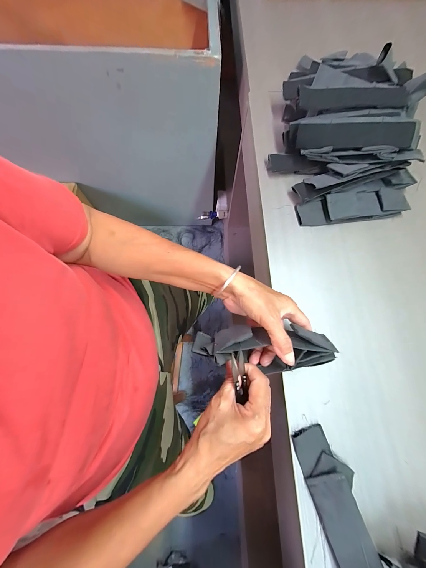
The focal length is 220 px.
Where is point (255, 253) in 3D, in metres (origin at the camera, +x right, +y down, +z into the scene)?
(0.081, -0.058, 0.426)

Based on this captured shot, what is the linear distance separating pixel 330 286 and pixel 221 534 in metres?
1.05

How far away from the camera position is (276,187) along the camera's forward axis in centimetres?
42.5

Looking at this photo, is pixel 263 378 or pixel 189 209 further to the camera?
pixel 189 209

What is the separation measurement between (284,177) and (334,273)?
204 millimetres

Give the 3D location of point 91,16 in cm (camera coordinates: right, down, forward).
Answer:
(-41.6, -91.5, 76.6)

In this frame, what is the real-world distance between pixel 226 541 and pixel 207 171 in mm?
1362

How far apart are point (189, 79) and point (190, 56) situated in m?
0.04

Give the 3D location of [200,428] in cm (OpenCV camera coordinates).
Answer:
(-1.3, 15.5, 24.1)

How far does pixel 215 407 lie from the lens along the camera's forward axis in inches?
9.68

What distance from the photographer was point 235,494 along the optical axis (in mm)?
861

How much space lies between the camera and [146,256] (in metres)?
0.29

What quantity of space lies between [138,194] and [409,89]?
818 mm

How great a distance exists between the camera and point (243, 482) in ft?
2.81

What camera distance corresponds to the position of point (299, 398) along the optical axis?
0.32m

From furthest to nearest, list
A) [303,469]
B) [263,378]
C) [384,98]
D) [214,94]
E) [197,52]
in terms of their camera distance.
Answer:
[214,94] > [197,52] > [384,98] > [303,469] > [263,378]

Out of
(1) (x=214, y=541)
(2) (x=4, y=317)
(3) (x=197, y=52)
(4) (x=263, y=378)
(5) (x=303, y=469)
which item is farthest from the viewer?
(1) (x=214, y=541)

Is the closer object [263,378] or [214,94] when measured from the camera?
[263,378]

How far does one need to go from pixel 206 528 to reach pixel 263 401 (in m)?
1.01

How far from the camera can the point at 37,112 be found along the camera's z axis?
2.154 feet

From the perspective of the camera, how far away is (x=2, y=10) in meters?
0.73

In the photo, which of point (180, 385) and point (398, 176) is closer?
point (398, 176)

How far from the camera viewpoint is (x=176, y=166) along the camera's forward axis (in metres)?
0.81
